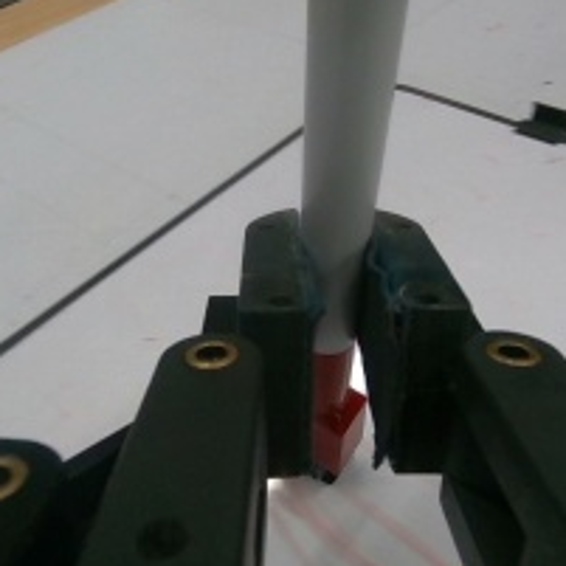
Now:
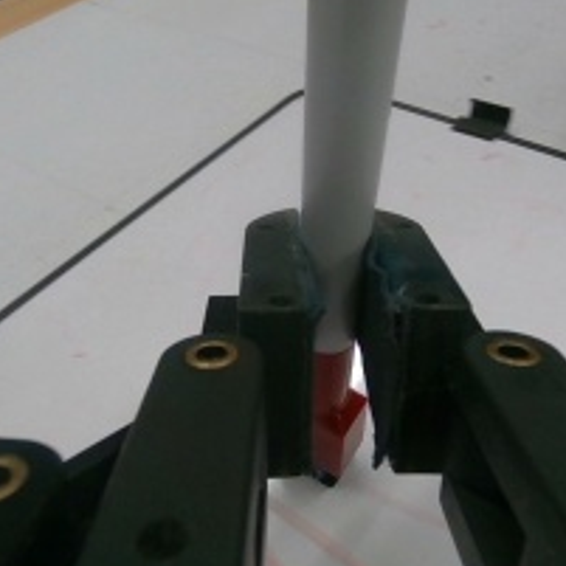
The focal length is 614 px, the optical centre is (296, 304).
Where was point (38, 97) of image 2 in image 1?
[97, 85]
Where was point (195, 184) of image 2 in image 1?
[259, 176]
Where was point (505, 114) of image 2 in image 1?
out of view
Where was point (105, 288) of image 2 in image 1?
[173, 275]
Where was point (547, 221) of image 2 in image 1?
out of view
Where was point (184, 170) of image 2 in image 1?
[245, 162]
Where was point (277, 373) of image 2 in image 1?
on the gripper
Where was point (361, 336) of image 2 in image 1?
on the gripper
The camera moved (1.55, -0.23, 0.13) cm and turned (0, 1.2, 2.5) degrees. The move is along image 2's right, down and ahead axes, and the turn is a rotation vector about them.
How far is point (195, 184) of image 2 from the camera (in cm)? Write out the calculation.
Same point in image 1: (259, 176)
Lens distortion: small
Without the rotation = (259, 176) rotated by (0, -1.2, -2.5) degrees = (241, 178)
Shift in x = 241 - 195 = 46 px
Pixels from centre = 241 - 296 = -55 px
Depth = (focal length × move right - pixels from centre × move ahead) / shift = (614 × 1.55 - (-55) × 0.13) / 46 = (951.7 - (-7.15)) / 46 = 958.85 / 46 = 20.8 cm
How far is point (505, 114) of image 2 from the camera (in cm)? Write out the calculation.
Same point in image 1: out of view, so can't triangulate
Estimated depth ≈ 22.7 cm
